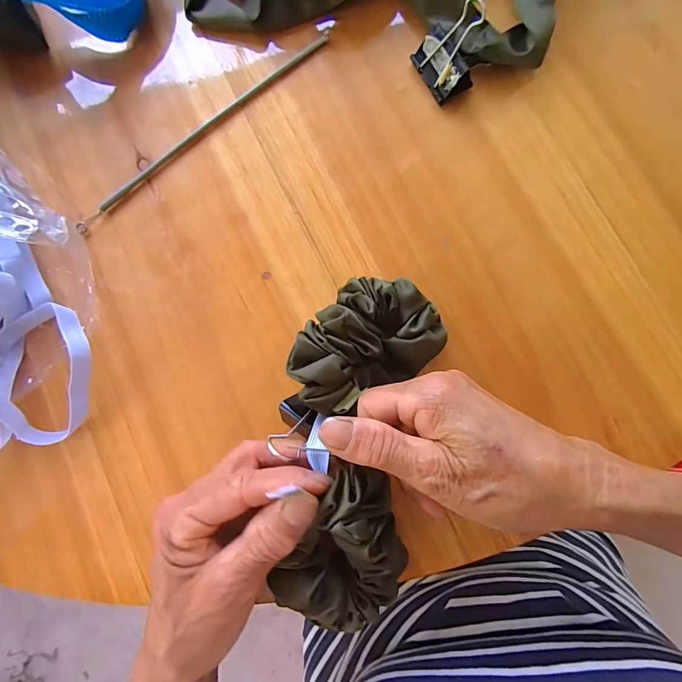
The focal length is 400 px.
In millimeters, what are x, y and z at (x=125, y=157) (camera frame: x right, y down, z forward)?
(-154, -131, 285)

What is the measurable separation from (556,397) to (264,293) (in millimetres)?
196

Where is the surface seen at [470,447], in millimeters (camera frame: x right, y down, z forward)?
(54, 44, 167)

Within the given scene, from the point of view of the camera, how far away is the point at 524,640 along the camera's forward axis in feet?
0.74

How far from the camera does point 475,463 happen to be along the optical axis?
0.541 feet

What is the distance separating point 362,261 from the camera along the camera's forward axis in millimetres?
267

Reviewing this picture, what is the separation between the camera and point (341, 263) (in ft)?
0.88

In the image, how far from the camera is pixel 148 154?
285 millimetres

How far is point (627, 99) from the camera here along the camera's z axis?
273 mm

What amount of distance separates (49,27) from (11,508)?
0.35 metres

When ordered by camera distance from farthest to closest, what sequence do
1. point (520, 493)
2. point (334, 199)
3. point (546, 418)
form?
point (334, 199)
point (546, 418)
point (520, 493)

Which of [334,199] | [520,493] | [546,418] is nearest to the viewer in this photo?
[520,493]

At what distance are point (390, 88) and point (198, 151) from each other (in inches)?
5.67

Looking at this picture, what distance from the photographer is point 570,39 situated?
0.29 meters

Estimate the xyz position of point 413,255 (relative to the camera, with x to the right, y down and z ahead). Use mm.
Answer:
(48, -57, 265)

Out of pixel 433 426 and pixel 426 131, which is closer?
pixel 433 426

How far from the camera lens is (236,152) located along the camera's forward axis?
283 mm

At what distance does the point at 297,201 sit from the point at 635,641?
1.052ft

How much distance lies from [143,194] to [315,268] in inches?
5.27

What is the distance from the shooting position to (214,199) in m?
0.28

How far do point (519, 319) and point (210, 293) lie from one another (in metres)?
0.20

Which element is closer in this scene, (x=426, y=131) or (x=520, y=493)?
(x=520, y=493)

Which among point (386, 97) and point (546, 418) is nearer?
point (546, 418)
